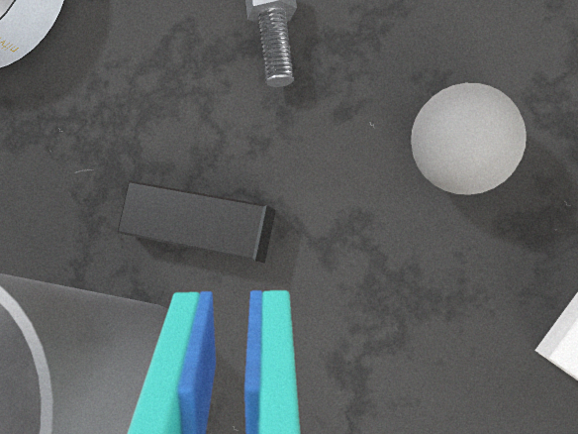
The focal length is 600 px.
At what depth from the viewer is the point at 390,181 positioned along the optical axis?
24.1cm

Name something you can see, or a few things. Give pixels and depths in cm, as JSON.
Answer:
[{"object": "block", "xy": [197, 221], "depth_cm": 24.1}, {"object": "cup", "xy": [71, 363], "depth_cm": 15.0}, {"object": "ball", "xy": [468, 139], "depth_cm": 19.7}, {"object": "bolt", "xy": [274, 31], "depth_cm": 24.6}]

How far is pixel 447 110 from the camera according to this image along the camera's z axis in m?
0.202

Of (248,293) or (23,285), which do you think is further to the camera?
(248,293)

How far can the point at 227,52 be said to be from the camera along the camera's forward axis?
0.266m

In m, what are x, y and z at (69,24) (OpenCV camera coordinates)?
(-0.105, -0.092, 0.287)

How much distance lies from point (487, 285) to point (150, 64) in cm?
17.5

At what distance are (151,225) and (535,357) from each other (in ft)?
0.515

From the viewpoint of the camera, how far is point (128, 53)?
0.278 m

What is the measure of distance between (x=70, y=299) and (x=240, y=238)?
78mm

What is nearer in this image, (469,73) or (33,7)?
(469,73)

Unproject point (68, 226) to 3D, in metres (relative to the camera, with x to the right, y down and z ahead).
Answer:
(-0.100, 0.004, 0.273)

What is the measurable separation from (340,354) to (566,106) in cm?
12.9

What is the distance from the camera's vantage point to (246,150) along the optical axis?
0.257m

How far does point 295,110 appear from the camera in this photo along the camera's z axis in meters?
0.255

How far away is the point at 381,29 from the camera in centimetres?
25.0

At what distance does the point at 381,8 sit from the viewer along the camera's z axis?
0.825 ft
